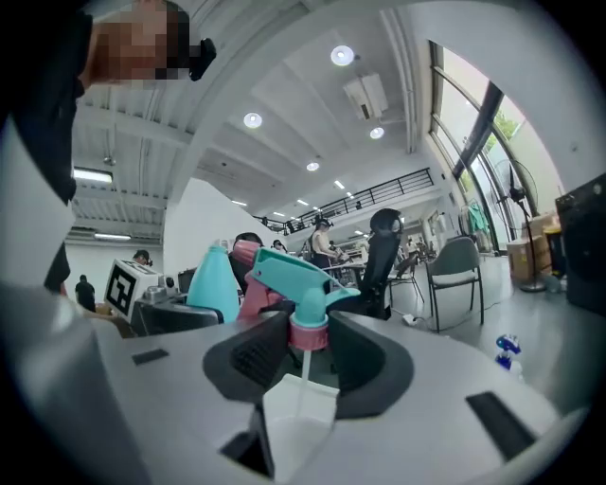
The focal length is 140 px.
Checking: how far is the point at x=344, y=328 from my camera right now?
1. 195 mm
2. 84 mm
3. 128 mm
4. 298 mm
2
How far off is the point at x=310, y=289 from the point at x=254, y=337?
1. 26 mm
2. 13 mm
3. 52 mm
3
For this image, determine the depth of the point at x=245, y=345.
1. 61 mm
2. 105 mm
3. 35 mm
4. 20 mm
1
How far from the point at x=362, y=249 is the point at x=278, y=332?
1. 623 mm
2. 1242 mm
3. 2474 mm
3
